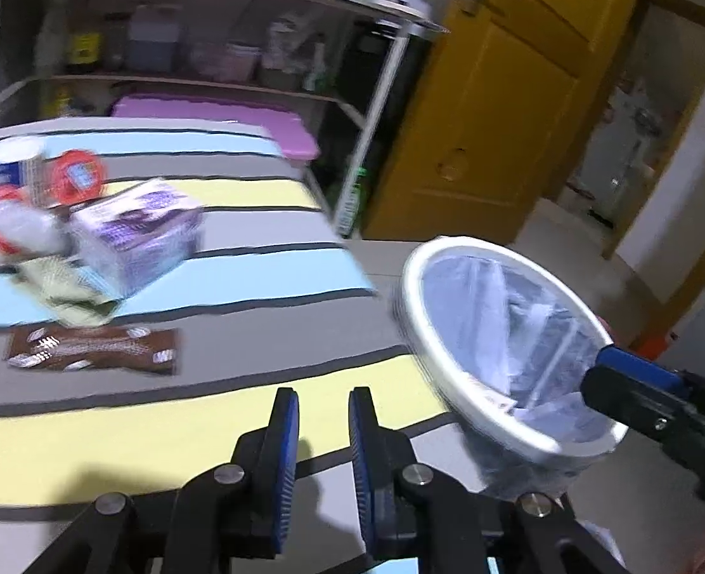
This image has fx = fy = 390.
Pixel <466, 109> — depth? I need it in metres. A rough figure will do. about 1.07 m
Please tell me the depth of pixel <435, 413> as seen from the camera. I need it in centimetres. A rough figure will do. about 21 cm
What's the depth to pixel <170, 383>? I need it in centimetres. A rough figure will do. about 17 cm
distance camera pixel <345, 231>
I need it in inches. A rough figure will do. about 49 in
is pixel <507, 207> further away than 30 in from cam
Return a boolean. true
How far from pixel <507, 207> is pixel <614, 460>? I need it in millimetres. about 1047 mm
